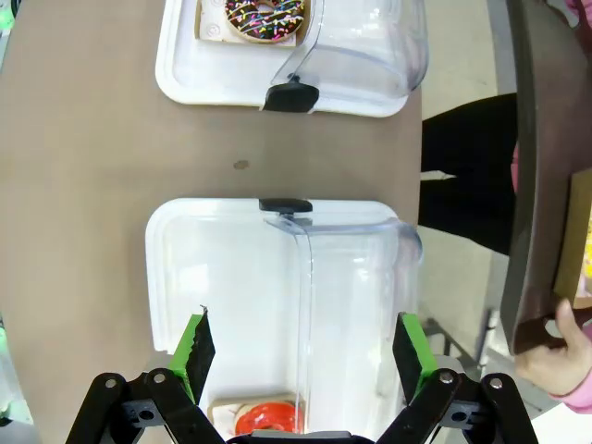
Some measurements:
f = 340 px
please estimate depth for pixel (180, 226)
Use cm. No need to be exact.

36 centimeters

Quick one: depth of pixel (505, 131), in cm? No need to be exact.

53 centimeters

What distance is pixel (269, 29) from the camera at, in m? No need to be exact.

0.32 meters

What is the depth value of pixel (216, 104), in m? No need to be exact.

0.34 meters

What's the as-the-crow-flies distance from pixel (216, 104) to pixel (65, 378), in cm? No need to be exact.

43 centimeters

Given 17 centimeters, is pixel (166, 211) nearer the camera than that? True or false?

False

